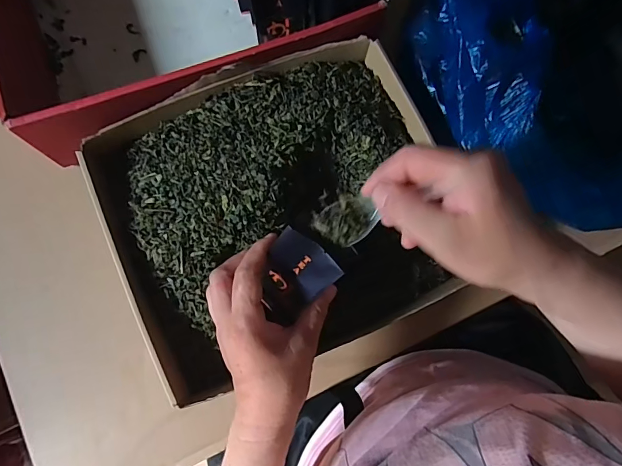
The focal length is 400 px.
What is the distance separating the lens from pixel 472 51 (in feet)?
1.118

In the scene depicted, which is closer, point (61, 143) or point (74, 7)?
point (61, 143)

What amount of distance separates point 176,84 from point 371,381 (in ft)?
1.232

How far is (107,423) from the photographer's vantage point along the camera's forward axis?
1.389 ft

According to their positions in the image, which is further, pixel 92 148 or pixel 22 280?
pixel 22 280

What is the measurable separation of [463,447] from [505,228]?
135mm

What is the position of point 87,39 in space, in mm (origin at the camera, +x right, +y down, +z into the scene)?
(-283, -246, 508)

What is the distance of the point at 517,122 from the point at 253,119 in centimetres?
25.0

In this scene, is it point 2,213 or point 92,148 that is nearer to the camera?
point 92,148

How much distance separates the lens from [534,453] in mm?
216

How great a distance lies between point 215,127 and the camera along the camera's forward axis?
408 millimetres

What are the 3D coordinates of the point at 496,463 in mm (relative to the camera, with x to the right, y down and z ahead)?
(103, 128, 224)

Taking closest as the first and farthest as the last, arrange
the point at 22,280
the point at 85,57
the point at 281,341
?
the point at 281,341 → the point at 22,280 → the point at 85,57

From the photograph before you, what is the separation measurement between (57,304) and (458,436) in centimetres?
43.2

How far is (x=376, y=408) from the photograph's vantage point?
37.6 centimetres

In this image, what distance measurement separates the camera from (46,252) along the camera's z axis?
462mm

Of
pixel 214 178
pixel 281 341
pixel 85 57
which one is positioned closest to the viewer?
pixel 281 341

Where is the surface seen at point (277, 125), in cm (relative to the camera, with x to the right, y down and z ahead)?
(-3.4, -10.9, 41.0)

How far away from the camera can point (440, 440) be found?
0.870 feet

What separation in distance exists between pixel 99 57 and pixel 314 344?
0.444 meters

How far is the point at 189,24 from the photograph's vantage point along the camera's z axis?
1.695ft

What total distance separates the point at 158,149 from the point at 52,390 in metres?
0.282

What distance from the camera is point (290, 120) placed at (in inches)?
16.16
